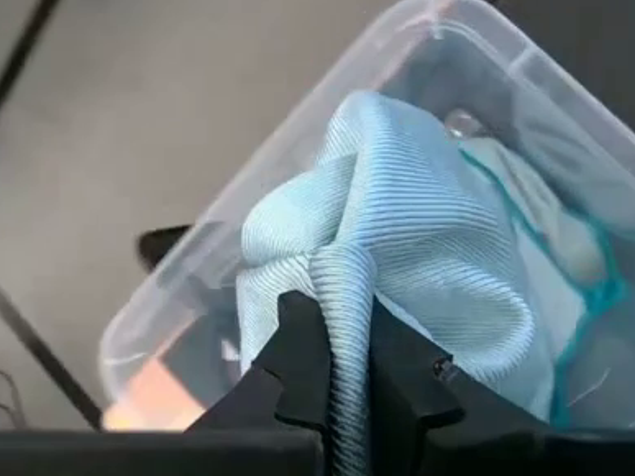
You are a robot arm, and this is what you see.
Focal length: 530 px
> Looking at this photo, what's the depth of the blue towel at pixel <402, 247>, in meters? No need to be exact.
0.12 meters
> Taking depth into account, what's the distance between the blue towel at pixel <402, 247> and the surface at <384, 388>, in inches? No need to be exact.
2 inches
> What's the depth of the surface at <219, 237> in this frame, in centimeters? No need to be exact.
24 centimeters
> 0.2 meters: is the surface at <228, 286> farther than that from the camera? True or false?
true
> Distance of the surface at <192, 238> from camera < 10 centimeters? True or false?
false
